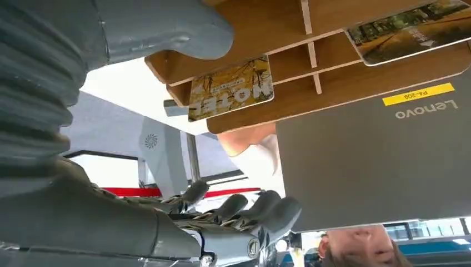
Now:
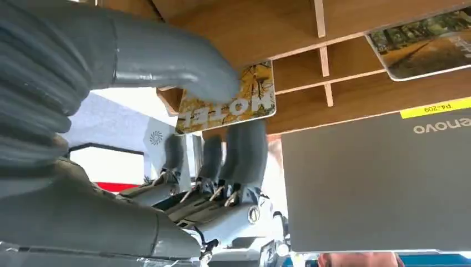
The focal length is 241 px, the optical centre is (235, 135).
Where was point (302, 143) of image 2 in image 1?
[296, 133]
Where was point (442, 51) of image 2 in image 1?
[403, 41]
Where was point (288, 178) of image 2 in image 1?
[285, 166]
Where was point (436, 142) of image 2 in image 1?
[416, 124]
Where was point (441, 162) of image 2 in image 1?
[420, 142]
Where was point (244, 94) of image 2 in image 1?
[246, 84]
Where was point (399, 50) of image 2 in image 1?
[371, 42]
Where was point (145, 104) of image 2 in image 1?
[144, 106]
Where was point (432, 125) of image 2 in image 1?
[411, 111]
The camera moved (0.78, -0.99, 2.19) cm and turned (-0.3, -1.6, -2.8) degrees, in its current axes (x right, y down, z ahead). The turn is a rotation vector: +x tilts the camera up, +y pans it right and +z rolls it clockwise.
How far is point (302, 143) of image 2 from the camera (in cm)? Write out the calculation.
In image 1: (296, 133)
Lens distortion: small
Without the rotation = (296, 133) rotated by (0.3, 1.6, 2.8) degrees = (303, 135)
Shift in y = 135 - 143 = -8 px, too small to triangulate
Depth: about 30.8 cm
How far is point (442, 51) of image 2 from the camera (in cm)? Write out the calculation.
In image 1: (403, 41)
Lens distortion: small
Without the rotation = (403, 41) rotated by (0.3, 1.6, 2.8) degrees = (418, 46)
Shift in x = 418 - 442 = -24 px
Pixels from centre = 418 - 235 = 183 px
Depth = (focal length * move right - pixels from centre * move ahead) / shift = (241 * 0.78 - 183 * 2.19) / (-24) = (187.98 - 400.77) / (-24) = -212.79 / (-24) = 8.9 cm
